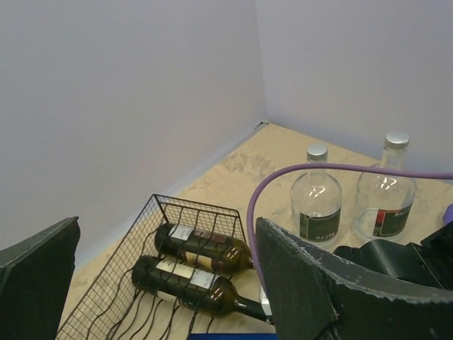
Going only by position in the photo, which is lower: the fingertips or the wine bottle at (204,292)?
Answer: the wine bottle at (204,292)
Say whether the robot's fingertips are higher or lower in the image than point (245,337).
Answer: higher
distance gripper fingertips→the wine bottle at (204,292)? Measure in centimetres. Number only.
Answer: 44.1
